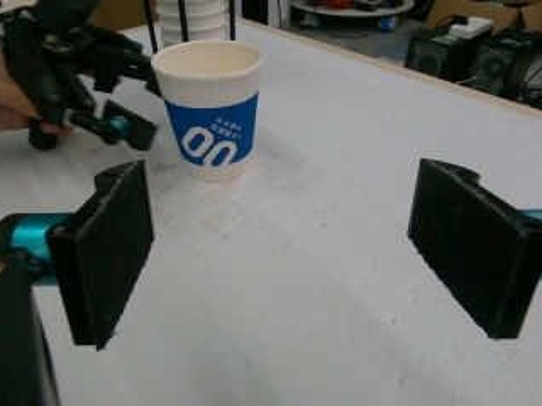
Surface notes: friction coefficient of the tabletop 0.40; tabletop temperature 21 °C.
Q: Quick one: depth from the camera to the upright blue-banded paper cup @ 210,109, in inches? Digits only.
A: 9.8
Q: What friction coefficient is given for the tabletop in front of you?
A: The tabletop's friction coefficient is given as 0.40.
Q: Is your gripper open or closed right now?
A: It's open.
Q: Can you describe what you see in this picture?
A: A paper cup with a blue band stands on a white tabletop in front of two black gripper pads, with another black gripper device and a hand at the left and more white cups stacked behind.
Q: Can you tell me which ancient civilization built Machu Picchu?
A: The Inca
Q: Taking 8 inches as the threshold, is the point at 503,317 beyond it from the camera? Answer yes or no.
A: No
